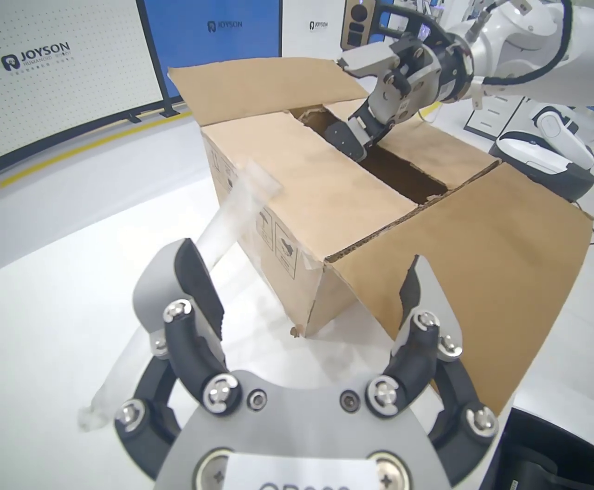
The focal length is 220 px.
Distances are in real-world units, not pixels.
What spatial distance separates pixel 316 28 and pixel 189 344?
12.086 feet

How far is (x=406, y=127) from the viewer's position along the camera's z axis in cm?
30.8

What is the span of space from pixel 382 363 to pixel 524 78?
35.9cm

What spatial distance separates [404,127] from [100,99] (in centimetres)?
230.8

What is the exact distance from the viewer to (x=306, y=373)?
249 millimetres

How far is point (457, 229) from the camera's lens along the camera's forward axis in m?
0.18

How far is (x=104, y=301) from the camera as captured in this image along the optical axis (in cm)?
27.7

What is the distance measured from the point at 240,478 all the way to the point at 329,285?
0.15 metres

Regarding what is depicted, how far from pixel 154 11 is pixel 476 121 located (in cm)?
312.2

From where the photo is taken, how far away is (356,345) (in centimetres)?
27.2

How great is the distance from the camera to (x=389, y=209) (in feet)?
0.62

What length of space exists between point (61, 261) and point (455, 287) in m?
0.48

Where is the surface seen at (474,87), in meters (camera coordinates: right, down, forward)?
(0.191, -0.176, 0.230)

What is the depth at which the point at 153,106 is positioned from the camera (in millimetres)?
1860

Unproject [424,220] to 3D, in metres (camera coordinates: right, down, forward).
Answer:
(0.103, -0.021, 0.186)

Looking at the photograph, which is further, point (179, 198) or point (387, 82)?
point (179, 198)

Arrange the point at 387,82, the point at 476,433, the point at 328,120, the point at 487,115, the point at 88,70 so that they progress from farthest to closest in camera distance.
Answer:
the point at 487,115, the point at 88,70, the point at 328,120, the point at 387,82, the point at 476,433

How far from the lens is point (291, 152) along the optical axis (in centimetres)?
23.6

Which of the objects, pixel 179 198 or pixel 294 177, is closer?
pixel 294 177

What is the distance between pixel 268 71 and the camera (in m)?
0.33

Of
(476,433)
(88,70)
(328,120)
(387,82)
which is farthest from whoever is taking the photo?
(88,70)

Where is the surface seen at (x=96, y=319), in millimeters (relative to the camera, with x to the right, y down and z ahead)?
(-258, 94, 263)

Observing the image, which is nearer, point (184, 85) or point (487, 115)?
point (184, 85)
